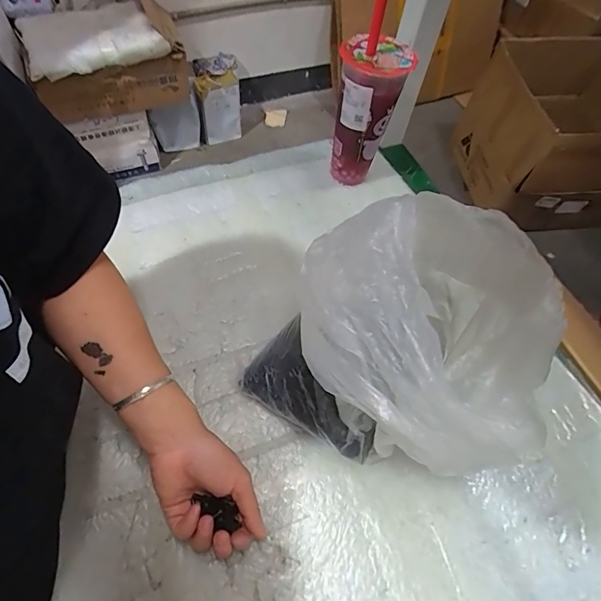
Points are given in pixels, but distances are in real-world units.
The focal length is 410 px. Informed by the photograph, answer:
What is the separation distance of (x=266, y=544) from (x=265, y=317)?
0.772 feet

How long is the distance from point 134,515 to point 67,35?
4.916 feet

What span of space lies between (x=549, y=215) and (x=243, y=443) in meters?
1.67

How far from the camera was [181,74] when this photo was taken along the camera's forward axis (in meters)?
1.39

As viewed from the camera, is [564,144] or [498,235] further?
[564,144]

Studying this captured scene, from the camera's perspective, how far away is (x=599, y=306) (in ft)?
5.33

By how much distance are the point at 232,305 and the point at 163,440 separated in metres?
0.20

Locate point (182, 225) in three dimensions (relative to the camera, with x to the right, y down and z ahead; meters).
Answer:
(-0.165, -0.104, 0.553)

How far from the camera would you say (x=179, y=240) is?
21.23 inches

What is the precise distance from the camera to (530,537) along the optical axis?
1.310ft

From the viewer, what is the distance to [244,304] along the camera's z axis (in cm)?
50.0

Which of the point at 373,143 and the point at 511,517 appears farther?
the point at 373,143

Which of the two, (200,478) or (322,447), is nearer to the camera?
(200,478)

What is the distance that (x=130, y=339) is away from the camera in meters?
0.35

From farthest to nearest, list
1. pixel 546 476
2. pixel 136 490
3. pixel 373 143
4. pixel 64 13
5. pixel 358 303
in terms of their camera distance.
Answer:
pixel 64 13
pixel 373 143
pixel 546 476
pixel 136 490
pixel 358 303

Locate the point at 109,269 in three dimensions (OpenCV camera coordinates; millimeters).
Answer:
(-171, -28, 354)

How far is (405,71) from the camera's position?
47.8 centimetres

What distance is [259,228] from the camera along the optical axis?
558 mm

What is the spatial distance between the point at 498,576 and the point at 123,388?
1.229ft

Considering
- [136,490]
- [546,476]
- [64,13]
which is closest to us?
[136,490]

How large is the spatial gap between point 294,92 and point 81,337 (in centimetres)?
192.2

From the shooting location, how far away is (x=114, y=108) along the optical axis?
137.2 centimetres

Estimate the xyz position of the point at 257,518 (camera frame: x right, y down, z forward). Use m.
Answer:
(-0.038, 0.189, 0.350)
